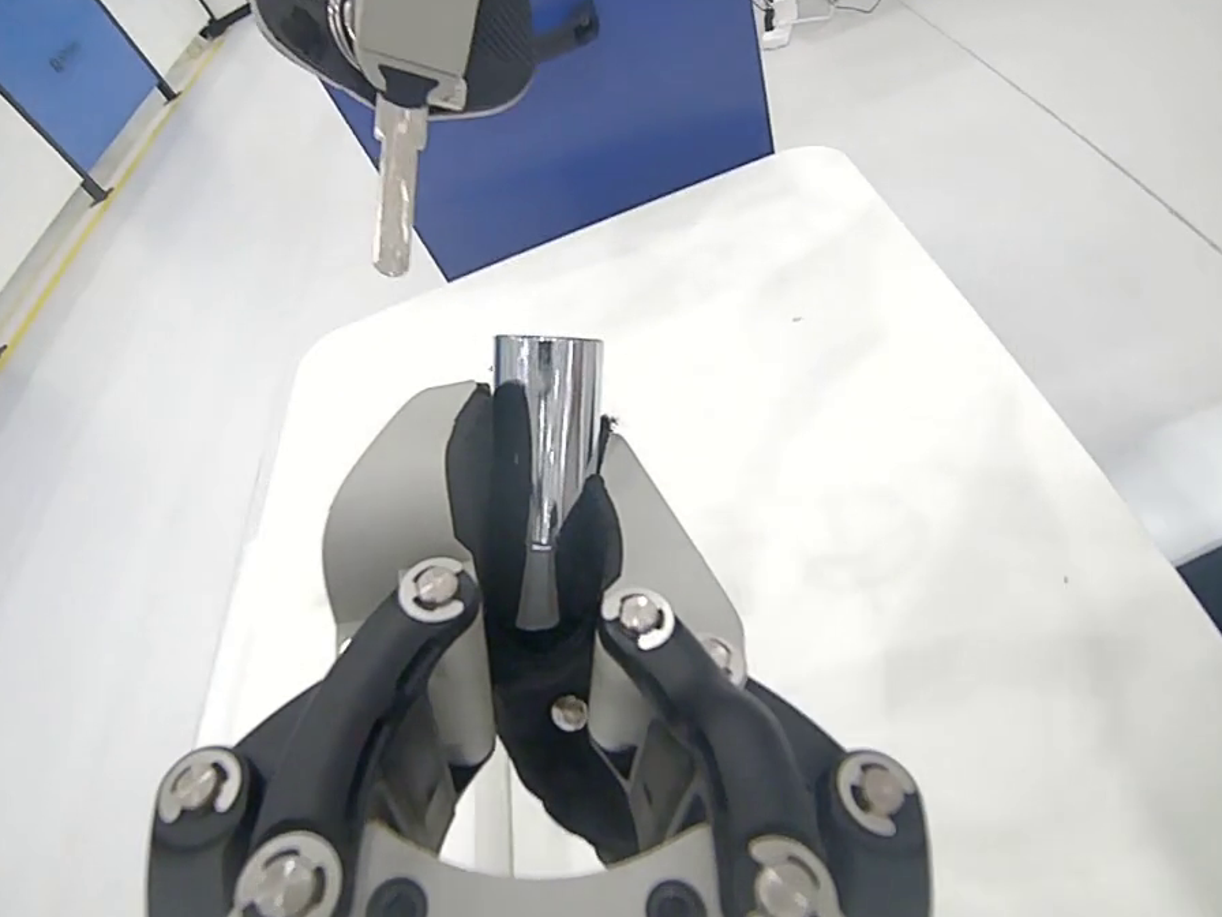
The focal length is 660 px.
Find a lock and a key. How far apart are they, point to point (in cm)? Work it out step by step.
Lock: at (551, 400), depth ≈ 10.9 cm
Key: at (392, 191), depth ≈ 13.3 cm
Offset across the image ≈ 5.5 cm
Depth offset = 13.3 - 10.9 = 2.4 cm
Straight-line distance = √(offset across the image² + depth offset²) = √(5.5² + 2.4²) = 6.0 cm
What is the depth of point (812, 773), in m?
0.076
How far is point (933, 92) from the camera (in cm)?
154.8
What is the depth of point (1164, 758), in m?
0.264
